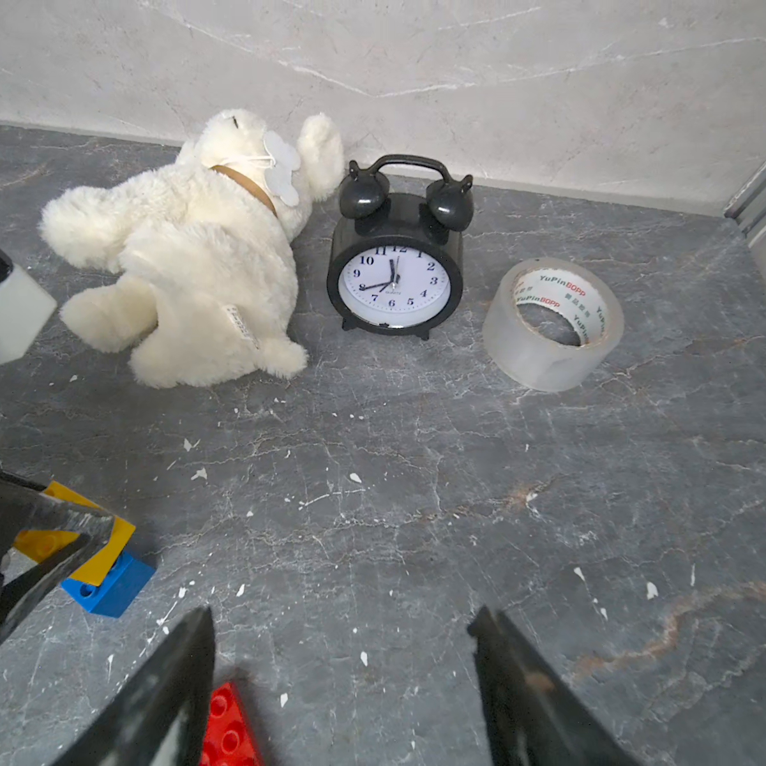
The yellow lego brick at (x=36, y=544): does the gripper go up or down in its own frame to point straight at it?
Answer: Down.
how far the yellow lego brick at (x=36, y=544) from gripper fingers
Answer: Around 16.9 cm.
